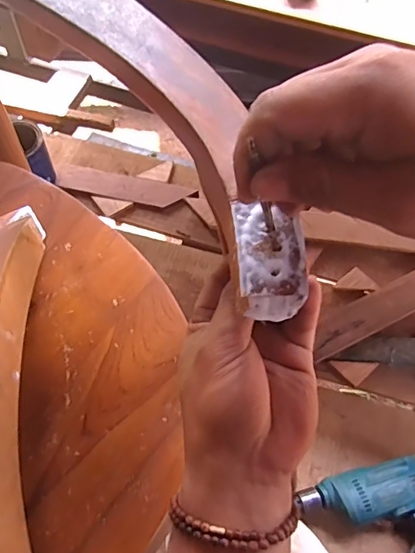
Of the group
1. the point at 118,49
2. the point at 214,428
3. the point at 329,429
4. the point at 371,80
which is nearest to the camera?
the point at 371,80

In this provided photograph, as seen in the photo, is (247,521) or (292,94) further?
(247,521)

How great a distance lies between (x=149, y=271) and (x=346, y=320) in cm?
56.2

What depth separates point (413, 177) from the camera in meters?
0.185

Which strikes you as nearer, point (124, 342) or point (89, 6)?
point (89, 6)

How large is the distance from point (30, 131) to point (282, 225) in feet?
2.762

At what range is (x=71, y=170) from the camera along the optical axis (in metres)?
1.068

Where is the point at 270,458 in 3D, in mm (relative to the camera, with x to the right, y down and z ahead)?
(33, 97, 264)

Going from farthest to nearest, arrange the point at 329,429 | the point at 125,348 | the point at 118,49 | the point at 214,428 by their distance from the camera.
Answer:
the point at 329,429, the point at 125,348, the point at 118,49, the point at 214,428

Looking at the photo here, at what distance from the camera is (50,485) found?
0.372m

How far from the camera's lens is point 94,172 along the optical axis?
1056 millimetres

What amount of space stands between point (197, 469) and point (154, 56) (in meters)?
0.235

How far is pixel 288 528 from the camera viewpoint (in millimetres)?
265

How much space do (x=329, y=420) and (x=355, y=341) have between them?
0.148 metres

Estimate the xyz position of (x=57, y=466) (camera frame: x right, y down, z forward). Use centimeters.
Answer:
(-11.8, 14.9, 37.9)

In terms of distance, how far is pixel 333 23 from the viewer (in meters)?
0.545

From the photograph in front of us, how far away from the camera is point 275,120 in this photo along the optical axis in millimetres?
194

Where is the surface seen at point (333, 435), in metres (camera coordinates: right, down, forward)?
(0.210, 0.266, 0.834)

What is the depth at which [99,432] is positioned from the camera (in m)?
0.394

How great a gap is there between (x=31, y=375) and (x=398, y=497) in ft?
1.926

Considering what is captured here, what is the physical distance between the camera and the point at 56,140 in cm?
111.5

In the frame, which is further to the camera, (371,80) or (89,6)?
(89,6)

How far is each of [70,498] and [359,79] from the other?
0.346 m
